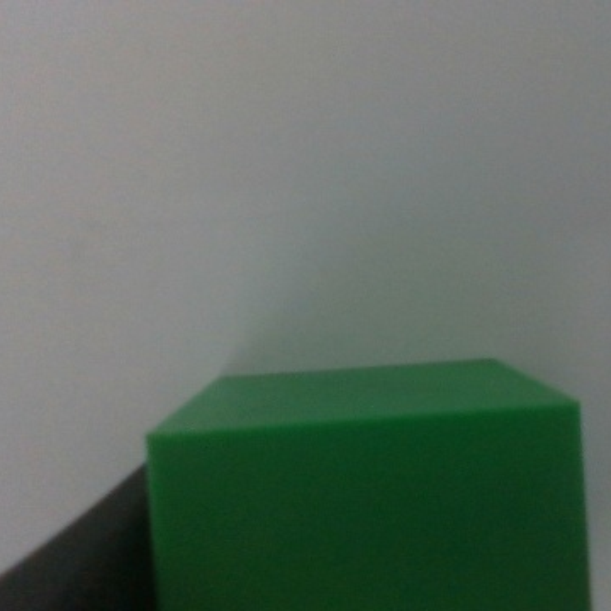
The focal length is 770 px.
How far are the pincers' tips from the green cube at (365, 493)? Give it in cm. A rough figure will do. 3 cm.
